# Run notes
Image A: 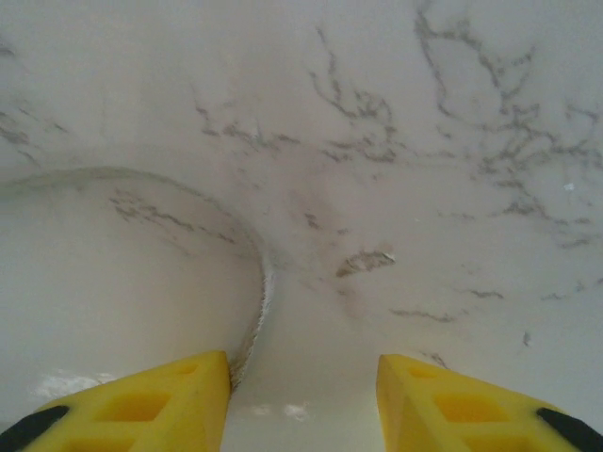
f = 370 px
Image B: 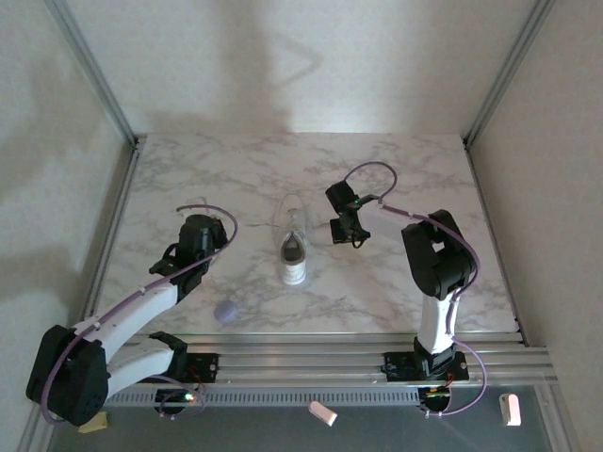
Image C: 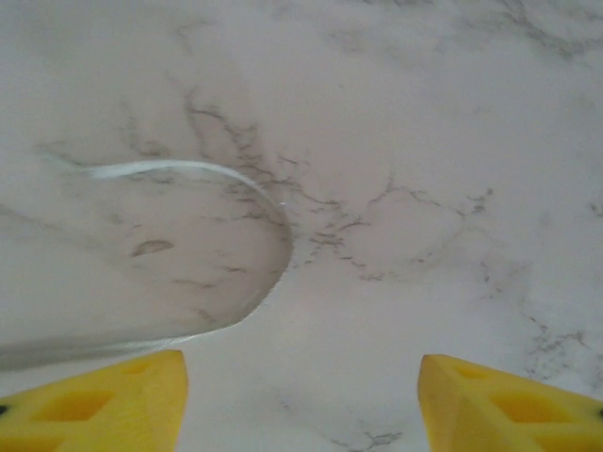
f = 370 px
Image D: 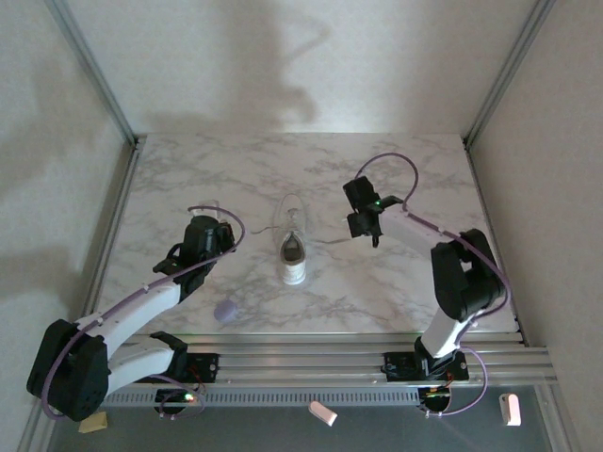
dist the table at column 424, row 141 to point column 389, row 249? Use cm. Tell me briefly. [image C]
About 5.3 cm apart.

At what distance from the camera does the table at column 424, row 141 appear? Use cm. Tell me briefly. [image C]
Close to 17.3 cm.

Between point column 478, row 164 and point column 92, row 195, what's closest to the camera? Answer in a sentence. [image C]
Point column 92, row 195 sits closer.

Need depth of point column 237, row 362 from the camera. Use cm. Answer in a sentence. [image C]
I'd estimate 15.0 cm.

